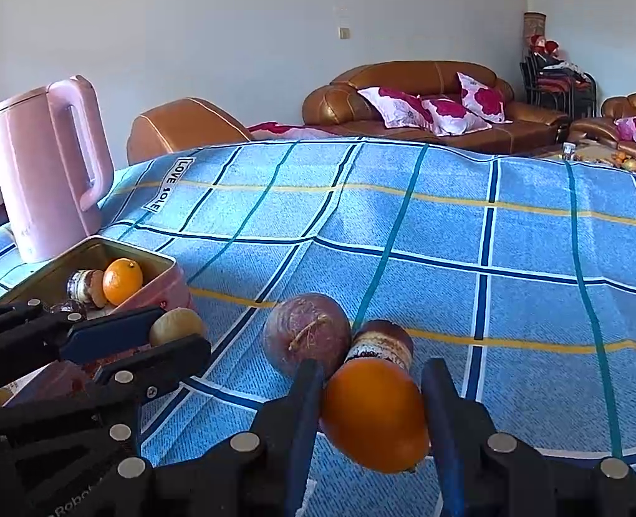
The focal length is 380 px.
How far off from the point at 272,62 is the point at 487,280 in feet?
8.116

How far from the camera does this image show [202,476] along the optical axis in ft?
0.215

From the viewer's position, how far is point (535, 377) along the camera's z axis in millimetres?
177

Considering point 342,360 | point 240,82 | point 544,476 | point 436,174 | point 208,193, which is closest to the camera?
point 544,476

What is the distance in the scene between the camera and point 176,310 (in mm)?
165

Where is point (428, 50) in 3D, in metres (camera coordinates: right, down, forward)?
(0.887, -1.794, 2.841)

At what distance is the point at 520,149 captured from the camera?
2.406m

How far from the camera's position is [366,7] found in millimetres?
2441

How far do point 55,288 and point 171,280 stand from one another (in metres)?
0.155

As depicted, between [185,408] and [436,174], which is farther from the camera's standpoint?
[436,174]

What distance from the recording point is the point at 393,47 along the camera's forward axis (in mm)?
2686

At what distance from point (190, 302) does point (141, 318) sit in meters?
0.098

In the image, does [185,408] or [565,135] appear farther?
[565,135]

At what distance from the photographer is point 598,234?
0.263 meters

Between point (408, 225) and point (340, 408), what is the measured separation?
0.770 feet

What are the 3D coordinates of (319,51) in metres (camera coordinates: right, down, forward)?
(-0.028, -1.459, 2.428)

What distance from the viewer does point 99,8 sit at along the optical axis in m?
1.604
